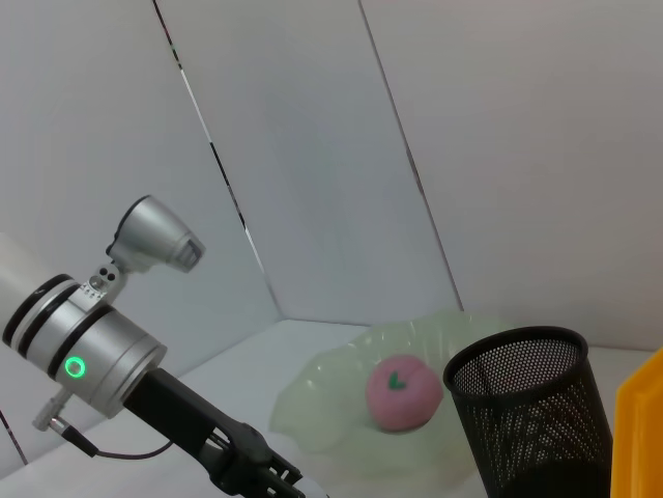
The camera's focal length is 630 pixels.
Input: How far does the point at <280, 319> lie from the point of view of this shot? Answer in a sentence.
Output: The point at <280, 319> appears at a camera distance of 100.5 centimeters.
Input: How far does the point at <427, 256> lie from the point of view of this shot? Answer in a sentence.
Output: The point at <427, 256> appears at a camera distance of 69.0 centimeters.
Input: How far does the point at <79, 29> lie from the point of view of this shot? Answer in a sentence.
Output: The point at <79, 29> appears at a camera distance of 84.5 centimeters.
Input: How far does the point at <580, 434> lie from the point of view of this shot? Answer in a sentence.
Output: The point at <580, 434> appears at a camera distance of 33.2 centimeters.
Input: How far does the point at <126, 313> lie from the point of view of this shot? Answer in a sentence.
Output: The point at <126, 313> appears at a camera distance of 87.8 centimeters.
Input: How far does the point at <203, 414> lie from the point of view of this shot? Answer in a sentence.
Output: The point at <203, 414> appears at a camera distance of 42.8 centimeters.
